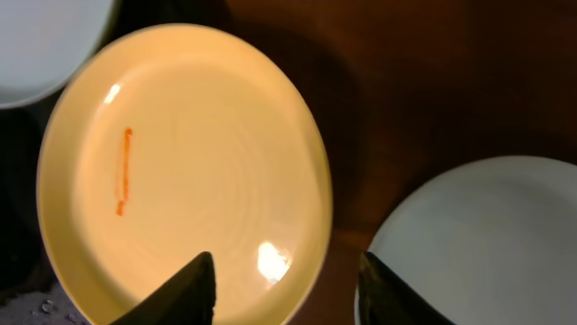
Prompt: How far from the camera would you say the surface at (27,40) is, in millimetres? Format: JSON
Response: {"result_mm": 198}

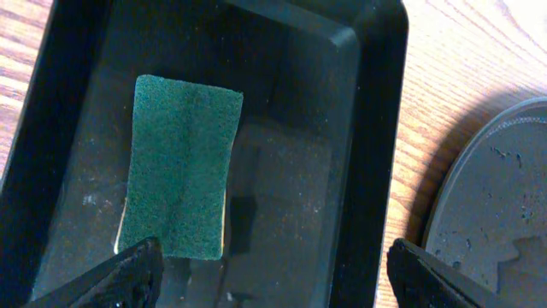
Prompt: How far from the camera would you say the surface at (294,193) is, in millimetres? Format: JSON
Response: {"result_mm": 193}

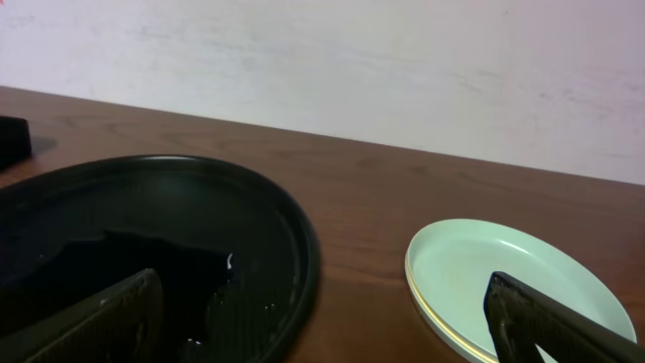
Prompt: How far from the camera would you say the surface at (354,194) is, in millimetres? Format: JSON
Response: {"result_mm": 459}

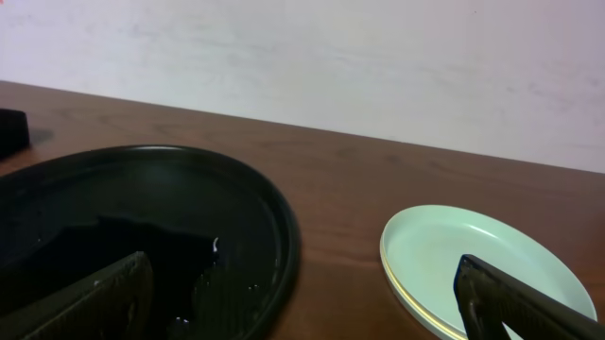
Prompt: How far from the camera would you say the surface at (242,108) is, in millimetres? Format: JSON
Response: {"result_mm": 620}

